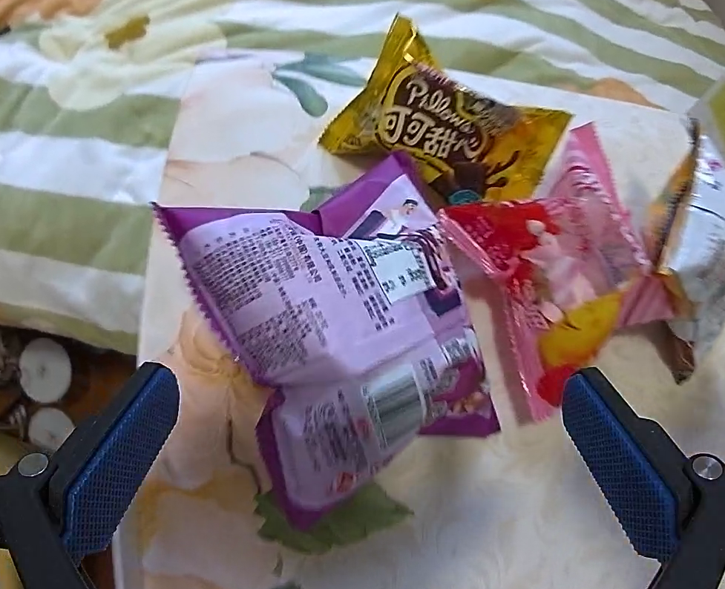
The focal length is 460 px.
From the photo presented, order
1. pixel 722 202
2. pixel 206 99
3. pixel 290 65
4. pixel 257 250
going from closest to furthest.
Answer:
pixel 257 250, pixel 722 202, pixel 206 99, pixel 290 65

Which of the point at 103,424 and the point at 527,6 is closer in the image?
the point at 103,424

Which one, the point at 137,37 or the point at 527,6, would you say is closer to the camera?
the point at 137,37

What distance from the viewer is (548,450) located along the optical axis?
0.220 meters

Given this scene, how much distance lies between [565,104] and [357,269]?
257 millimetres

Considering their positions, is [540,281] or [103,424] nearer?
[103,424]

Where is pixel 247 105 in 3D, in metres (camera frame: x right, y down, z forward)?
(-0.069, -0.110, 0.248)

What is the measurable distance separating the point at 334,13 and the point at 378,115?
40.9 centimetres

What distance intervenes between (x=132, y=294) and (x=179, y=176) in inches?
9.85

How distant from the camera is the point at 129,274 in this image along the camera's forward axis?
1.388 feet

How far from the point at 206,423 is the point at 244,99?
184mm

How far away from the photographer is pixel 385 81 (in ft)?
0.710

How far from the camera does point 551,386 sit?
20.1 centimetres

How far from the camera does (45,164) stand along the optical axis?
413mm

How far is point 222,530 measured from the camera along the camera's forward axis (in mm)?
185

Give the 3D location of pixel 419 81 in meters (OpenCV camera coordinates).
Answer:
(0.028, -0.105, 0.209)

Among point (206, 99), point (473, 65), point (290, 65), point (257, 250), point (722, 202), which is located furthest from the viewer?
point (473, 65)

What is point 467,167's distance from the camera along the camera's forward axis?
0.224 meters

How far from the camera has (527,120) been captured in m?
0.214

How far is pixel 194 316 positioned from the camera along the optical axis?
0.210m

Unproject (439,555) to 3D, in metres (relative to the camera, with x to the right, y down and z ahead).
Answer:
(0.037, 0.130, 0.197)

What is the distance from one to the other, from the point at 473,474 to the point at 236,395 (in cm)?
12.1

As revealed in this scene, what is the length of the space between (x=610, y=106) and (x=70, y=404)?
1009 mm
